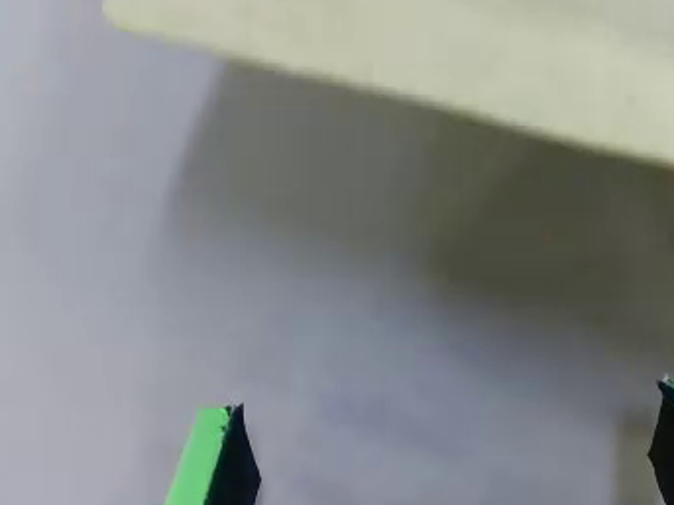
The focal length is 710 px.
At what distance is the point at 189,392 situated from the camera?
168mm

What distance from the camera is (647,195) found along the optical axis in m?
0.174

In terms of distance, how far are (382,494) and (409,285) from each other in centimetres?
5.0

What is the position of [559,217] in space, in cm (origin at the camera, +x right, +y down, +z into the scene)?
(5.6, -0.9, 17.4)

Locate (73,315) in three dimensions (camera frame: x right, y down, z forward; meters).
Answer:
(-0.067, 0.016, 0.174)

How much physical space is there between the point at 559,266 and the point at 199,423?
9.5 centimetres

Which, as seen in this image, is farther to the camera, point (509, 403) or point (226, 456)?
point (509, 403)

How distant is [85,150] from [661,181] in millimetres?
155

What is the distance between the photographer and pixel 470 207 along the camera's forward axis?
17.6 centimetres

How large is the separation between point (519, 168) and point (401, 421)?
2.78 inches

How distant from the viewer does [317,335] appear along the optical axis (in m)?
0.170

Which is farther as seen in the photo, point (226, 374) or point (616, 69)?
point (226, 374)

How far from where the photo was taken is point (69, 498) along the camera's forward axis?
6.42 inches

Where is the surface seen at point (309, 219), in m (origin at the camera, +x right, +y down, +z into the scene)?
(-0.007, -0.008, 0.178)

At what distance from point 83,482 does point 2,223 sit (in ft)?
0.236

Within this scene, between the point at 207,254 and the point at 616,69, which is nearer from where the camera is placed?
the point at 616,69

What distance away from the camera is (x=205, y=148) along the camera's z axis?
184 mm

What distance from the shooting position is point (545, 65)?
0.110m

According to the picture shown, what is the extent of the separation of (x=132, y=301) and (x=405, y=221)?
71mm

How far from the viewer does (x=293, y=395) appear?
6.56 inches

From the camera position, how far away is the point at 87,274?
176mm
